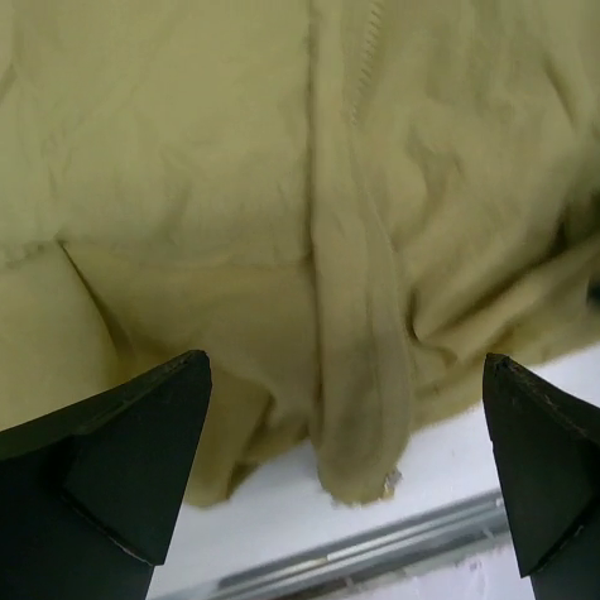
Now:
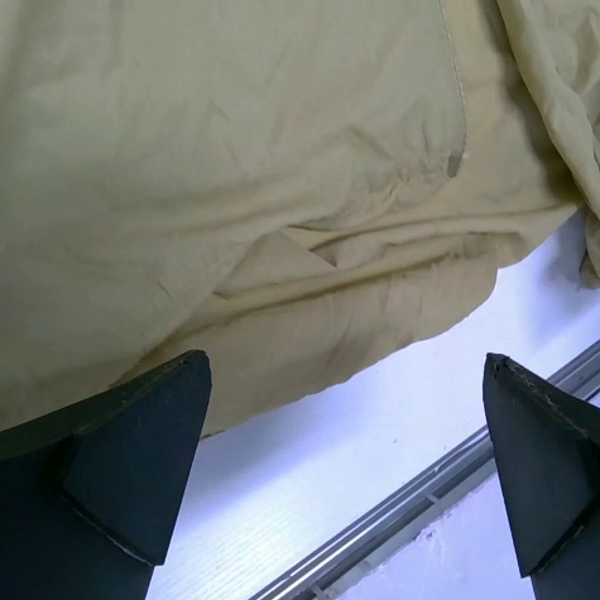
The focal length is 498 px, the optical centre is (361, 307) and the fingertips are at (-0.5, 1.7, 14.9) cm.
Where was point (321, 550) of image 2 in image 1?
[361, 541]
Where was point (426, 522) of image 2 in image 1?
[473, 551]
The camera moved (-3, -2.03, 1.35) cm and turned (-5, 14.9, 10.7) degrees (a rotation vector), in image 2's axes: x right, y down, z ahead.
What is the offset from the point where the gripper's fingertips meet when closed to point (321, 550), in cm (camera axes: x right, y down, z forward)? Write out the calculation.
In image 1: (361, 541)
Lens distortion: small
With the camera's turn undone = (361, 541) rotated by (5, -14.9, -10.7) degrees = (271, 503)
Parallax in x = 271 - 321 = -50 px
Pixels from centre = 271 - 361 = -90 px
Depth = (focal length * move right - pixels from centre * move ahead) / parallax = (498 * (-3) - (-90) * 1.35) / (-50) = (-1494 - (-121.5)) / (-50) = -1372.5 / (-50) = 27.4 cm
Right of the camera = (x - centre x) * depth / focal length = (321 - 361) * 27.4 / 498 = -2.2 cm
Down from the camera = (y - centre y) * depth / focal length = (550 - 307) * 27.4 / 498 = 13.4 cm
From the fingertips = (right, down, depth) - fingertips = (-2.2, 13.4, 27.4) - (-0.5, 1.7, 14.9) = (-1.7, 11.7, 12.5) cm
If I closed now, would that point be between the fingertips? no
